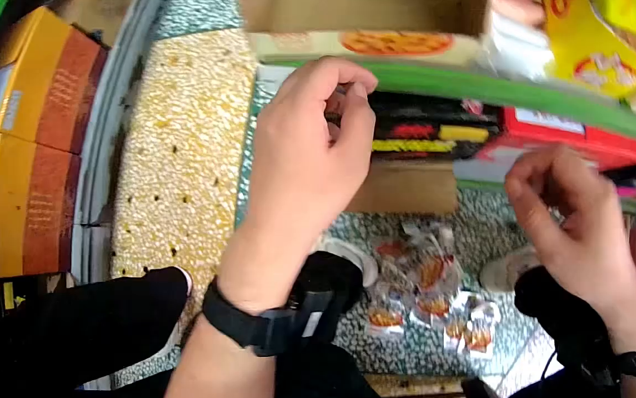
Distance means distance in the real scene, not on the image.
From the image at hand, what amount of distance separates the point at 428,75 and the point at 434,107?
0.040m

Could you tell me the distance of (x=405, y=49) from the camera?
26.6cm

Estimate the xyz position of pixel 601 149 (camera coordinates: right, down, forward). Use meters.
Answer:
(0.389, -0.086, 0.352)

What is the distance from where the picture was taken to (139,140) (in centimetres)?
83.3

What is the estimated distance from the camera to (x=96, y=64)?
689mm

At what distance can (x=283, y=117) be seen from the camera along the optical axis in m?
0.191

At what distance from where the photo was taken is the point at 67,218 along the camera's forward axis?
0.656 meters

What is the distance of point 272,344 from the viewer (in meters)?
0.219

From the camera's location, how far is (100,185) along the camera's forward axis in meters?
0.728

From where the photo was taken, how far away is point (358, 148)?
20.7 centimetres

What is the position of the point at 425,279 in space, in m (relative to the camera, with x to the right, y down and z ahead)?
(0.213, 0.158, 0.646)

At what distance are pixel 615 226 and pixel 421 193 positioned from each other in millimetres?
586

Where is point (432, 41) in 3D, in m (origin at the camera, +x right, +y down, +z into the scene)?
(0.088, -0.132, 0.248)

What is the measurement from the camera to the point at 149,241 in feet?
2.643
